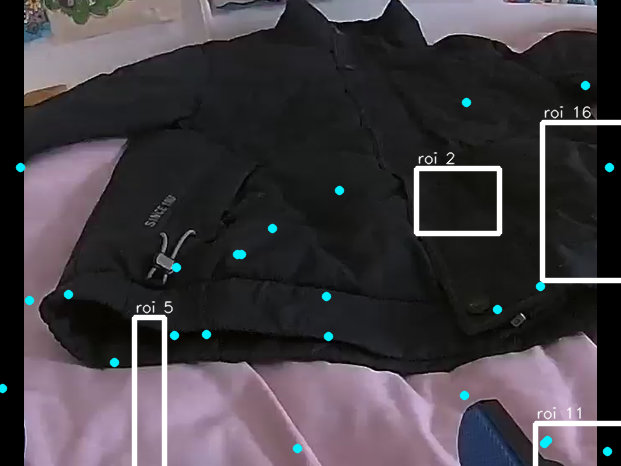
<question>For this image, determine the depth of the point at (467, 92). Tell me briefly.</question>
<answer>Its depth is about 57.1 centimeters.</answer>
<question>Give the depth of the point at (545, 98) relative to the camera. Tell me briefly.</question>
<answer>About 55.1 centimeters.</answer>
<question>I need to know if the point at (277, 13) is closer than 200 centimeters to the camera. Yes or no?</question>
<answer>Yes.</answer>
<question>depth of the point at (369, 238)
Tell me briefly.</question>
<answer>It's about 28.6 centimeters away.</answer>
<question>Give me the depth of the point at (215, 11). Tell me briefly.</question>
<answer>80.4 centimeters from the camera.</answer>
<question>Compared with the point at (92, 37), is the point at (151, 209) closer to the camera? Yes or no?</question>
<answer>Yes.</answer>
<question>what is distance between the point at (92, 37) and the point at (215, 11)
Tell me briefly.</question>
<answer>Straight line: 22.4 centimeters.</answer>
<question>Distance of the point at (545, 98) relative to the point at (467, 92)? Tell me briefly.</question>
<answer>Around 9.7 centimeters, point to point.</answer>
